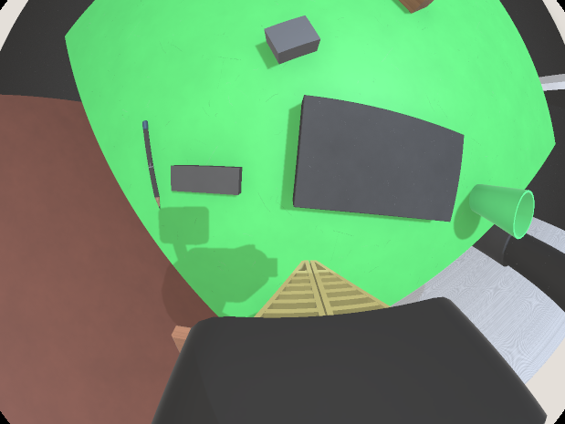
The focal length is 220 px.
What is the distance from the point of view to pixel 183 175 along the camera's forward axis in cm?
23.5

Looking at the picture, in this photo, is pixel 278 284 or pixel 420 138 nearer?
pixel 420 138

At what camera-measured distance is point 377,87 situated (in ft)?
0.712

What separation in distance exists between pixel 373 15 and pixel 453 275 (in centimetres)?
72.0

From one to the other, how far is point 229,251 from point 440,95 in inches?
14.50

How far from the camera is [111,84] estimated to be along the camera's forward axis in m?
0.213

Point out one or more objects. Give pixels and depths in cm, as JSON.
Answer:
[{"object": "block", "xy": [206, 179], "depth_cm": 23.6}, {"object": "cup", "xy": [504, 207], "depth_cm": 17.2}, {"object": "pencil", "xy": [150, 161], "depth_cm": 23.9}, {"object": "box", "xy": [374, 161], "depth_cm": 20.8}]

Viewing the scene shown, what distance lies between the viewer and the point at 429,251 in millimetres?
275

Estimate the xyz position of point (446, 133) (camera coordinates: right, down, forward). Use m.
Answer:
(0.198, -0.094, 0.194)

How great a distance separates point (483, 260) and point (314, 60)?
0.743 metres

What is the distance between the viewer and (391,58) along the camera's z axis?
0.204 metres

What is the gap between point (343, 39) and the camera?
0.201m

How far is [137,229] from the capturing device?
1.540 feet

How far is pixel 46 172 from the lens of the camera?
0.247 m

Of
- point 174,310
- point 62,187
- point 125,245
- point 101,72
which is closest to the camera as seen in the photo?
point 101,72

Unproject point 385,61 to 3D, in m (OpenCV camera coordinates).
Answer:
(0.132, -0.193, 0.206)

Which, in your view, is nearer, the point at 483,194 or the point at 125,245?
the point at 483,194

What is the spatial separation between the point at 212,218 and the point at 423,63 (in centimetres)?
36.1
